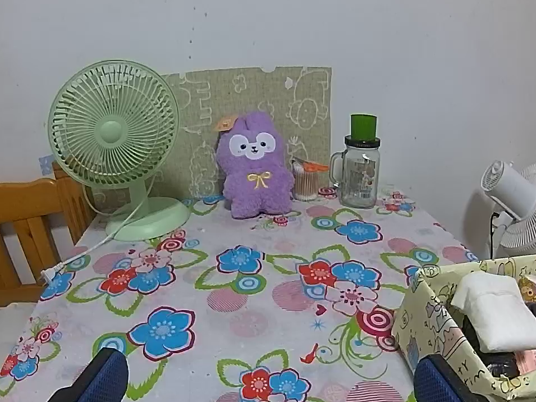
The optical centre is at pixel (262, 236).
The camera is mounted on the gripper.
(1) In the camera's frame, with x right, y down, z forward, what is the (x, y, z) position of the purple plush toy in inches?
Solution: (-1.4, -7.8, 25.5)
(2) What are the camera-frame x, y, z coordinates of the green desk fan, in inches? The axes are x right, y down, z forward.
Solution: (-9.2, -8.0, 17.9)
